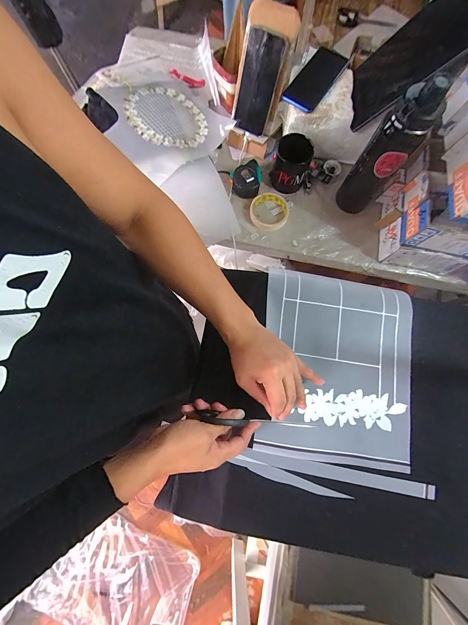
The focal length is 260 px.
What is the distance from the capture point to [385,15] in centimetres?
80.7

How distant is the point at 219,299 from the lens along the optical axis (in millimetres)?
363

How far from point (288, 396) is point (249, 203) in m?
0.492

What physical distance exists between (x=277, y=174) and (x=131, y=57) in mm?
572

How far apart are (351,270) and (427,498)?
46.4 centimetres

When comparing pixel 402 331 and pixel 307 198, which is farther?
pixel 307 198

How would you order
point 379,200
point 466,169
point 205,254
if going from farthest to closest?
point 379,200, point 466,169, point 205,254

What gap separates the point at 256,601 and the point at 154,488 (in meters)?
0.626

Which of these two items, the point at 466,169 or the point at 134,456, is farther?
the point at 466,169

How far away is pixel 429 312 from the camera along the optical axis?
482 mm

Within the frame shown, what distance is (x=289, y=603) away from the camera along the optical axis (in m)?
0.454

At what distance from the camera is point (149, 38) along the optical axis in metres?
0.776

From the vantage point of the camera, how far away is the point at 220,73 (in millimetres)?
655

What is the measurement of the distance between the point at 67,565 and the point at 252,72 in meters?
1.927

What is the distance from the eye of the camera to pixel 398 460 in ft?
1.347

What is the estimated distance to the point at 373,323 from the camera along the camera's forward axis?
0.456m

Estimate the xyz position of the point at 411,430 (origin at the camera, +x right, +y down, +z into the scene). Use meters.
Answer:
(0.289, 0.192, 0.427)

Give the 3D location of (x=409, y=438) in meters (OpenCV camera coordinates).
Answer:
(0.281, 0.202, 0.422)

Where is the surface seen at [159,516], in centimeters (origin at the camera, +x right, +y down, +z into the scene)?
(-34.5, 94.3, 121.8)

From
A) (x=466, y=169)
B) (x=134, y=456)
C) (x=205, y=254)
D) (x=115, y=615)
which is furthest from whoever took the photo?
(x=115, y=615)

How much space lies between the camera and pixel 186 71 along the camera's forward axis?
0.770m

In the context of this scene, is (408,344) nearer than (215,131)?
Yes

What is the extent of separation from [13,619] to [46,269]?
1888mm
